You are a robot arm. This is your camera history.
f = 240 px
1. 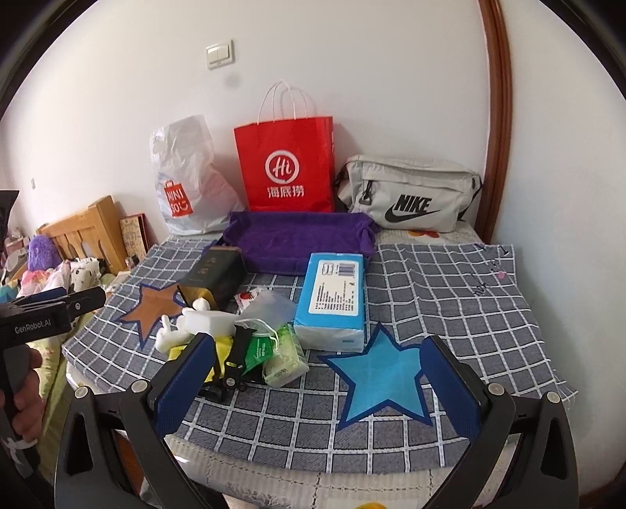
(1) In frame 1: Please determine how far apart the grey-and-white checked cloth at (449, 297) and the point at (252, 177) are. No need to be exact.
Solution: ~21 in.
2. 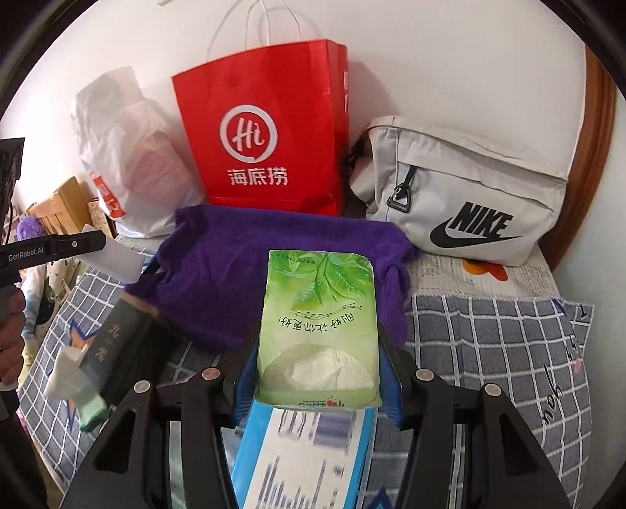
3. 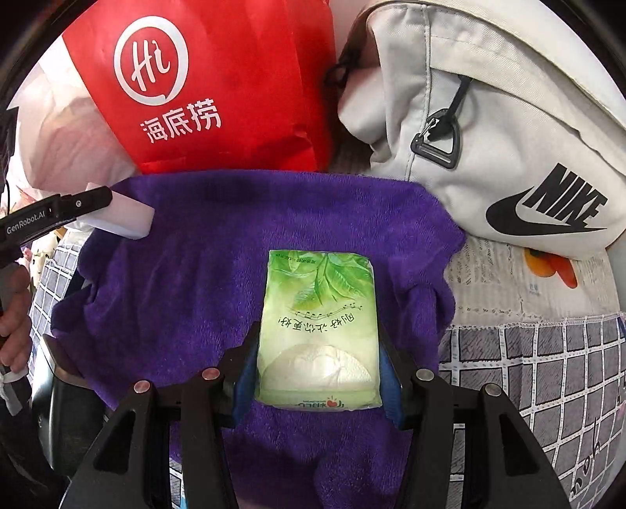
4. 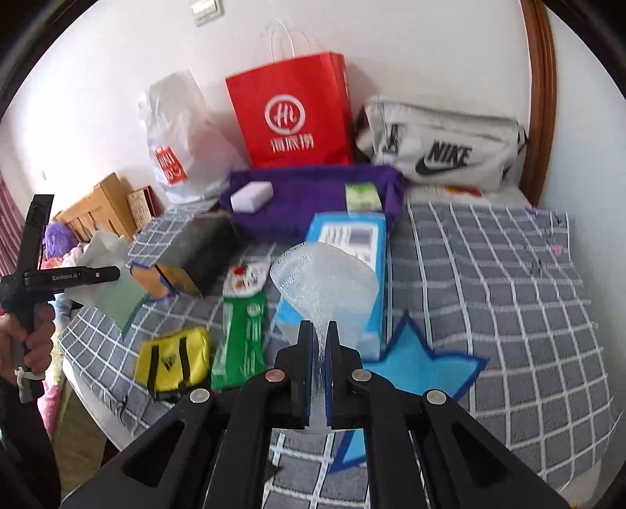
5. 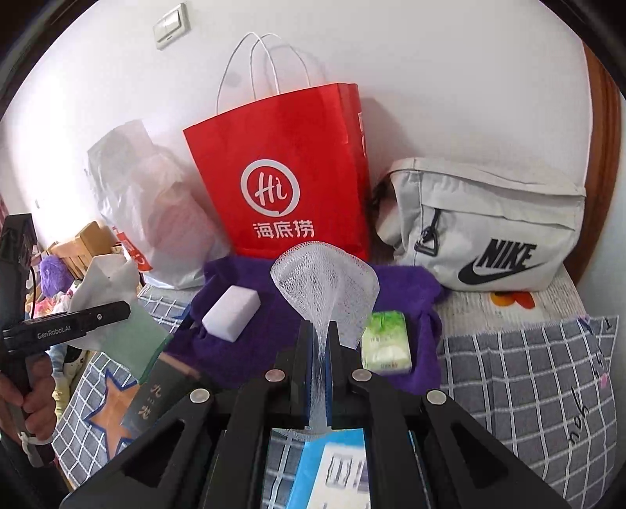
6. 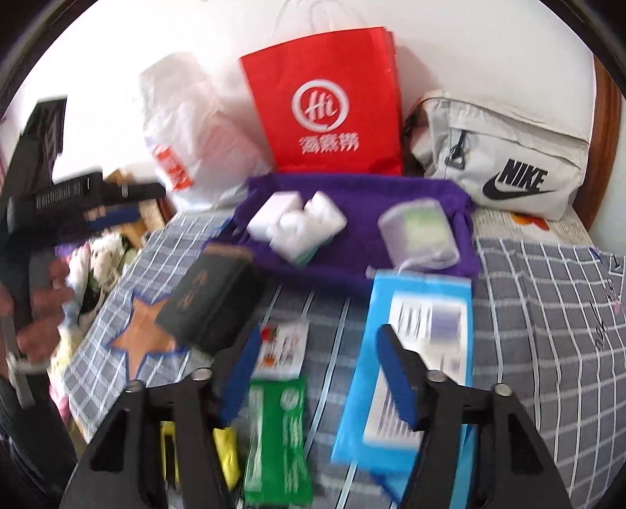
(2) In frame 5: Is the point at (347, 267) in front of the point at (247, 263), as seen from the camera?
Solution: Yes.
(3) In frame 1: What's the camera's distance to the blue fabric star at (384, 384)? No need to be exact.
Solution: ~11 in.
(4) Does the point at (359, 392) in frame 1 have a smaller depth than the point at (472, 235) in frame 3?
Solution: No.
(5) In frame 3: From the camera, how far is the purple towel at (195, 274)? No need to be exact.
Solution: ~7 in.
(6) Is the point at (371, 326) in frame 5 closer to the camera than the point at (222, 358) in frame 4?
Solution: No.
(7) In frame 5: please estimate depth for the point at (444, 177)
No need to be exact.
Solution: ~10 in.
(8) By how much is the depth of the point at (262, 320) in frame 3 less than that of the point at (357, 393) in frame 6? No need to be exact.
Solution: 2 in.
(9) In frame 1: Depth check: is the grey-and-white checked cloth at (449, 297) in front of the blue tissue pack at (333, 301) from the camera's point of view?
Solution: No.
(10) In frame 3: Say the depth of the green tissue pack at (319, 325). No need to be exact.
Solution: ~4 in.
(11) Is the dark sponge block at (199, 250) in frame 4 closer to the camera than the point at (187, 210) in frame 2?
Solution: Yes.
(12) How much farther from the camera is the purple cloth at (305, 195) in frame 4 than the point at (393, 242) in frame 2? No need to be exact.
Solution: 6 in.
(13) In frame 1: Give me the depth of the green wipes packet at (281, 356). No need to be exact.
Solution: ~11 in.
